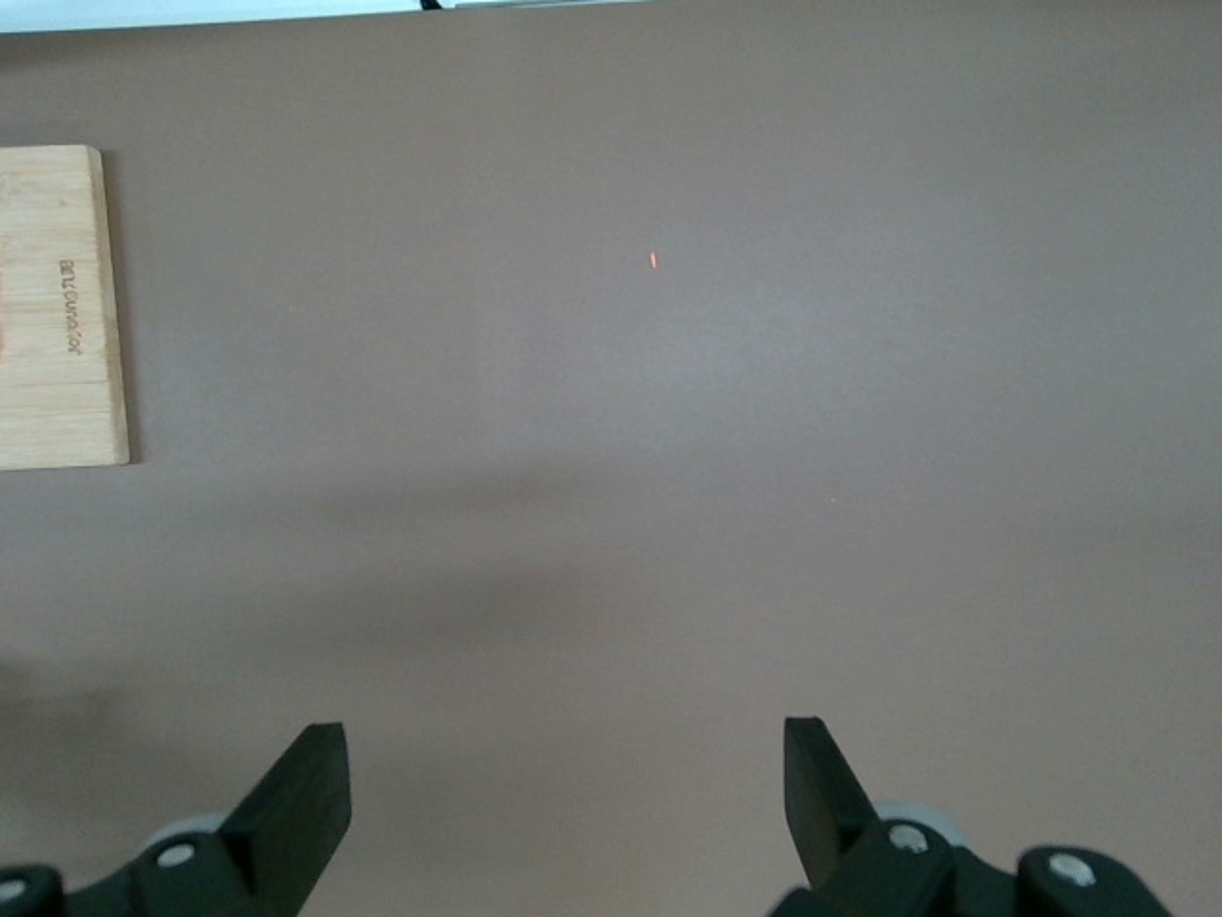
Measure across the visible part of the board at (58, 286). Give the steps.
Physical size: about 23.7 cm
Opposite edges: (53, 148), (65, 467)
Size in pixels = sqrt((65 - 53)^2 + (467 - 148)^2) = 319 px
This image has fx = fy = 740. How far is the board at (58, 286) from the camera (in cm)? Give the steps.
Depth = focal length * physical size / size in pixels = 740 * 23.7 / 319 = 55.0 cm
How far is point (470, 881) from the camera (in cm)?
59.7
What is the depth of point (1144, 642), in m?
0.583
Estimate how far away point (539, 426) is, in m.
0.571
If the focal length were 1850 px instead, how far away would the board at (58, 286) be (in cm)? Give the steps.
Depth = focal length * physical size / size in pixels = 1850 * 23.7 / 319 = 137.4 cm
